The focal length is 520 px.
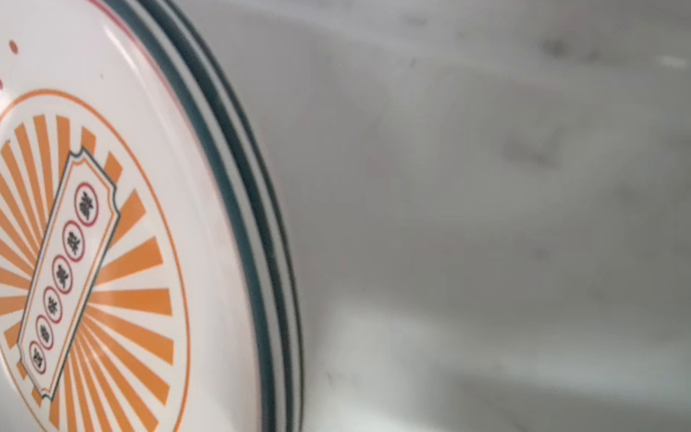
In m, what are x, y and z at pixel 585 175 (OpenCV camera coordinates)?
(0.035, -0.005, 0.090)

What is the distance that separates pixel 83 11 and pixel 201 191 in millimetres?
50

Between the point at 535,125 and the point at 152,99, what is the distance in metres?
0.071

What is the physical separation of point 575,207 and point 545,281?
0.012 m

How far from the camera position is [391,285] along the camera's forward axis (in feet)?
0.354

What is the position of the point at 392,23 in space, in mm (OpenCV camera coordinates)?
(7, -32, 102)

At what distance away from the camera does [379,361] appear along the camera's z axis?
111mm

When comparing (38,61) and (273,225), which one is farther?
(38,61)

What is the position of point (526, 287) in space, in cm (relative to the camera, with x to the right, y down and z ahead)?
(3.0, 1.2, 9.6)

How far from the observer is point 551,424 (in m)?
0.096

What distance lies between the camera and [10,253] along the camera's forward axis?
15.7 cm

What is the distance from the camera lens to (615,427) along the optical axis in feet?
0.300

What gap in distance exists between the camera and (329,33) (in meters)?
0.108

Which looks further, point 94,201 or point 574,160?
point 94,201

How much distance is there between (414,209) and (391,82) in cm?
2.2

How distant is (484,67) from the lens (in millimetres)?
95

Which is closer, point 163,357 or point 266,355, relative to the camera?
point 266,355

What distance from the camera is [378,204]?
0.107m

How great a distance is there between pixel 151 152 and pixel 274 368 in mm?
56

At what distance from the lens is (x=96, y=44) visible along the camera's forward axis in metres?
0.113
